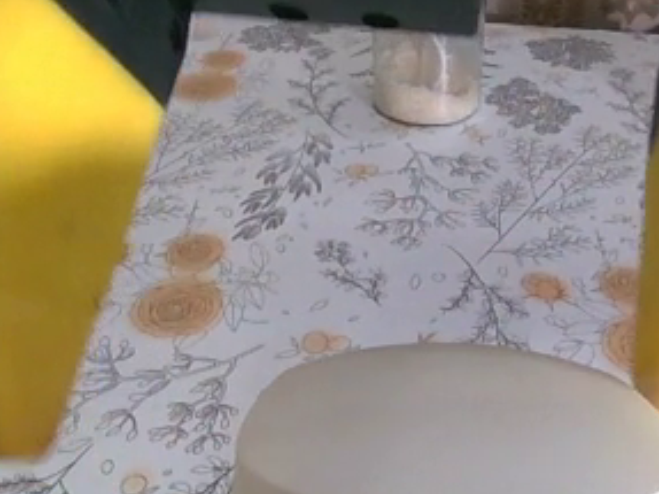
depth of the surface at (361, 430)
Approx. 73 millimetres
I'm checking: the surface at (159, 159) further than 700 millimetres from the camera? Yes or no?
No
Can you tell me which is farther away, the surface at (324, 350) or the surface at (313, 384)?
The surface at (324, 350)
